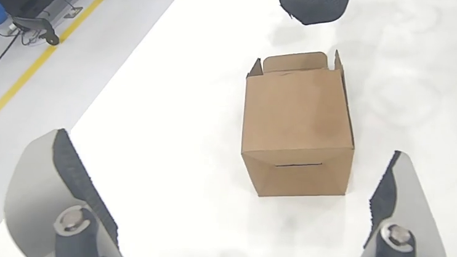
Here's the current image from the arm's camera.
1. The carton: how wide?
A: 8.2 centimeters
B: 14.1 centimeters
A: 8.2 centimeters
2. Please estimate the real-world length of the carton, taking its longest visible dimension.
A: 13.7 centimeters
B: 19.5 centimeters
A: 13.7 centimeters
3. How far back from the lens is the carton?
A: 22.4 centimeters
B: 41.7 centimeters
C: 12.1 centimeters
A: 22.4 centimeters
